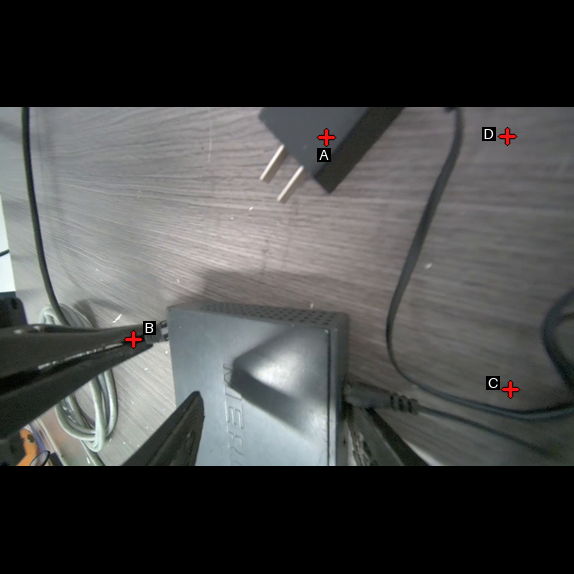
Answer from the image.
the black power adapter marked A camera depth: 6.6 cm.
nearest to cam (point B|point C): Point C.
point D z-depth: 6.3 cm.
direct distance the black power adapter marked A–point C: 10.3 cm.
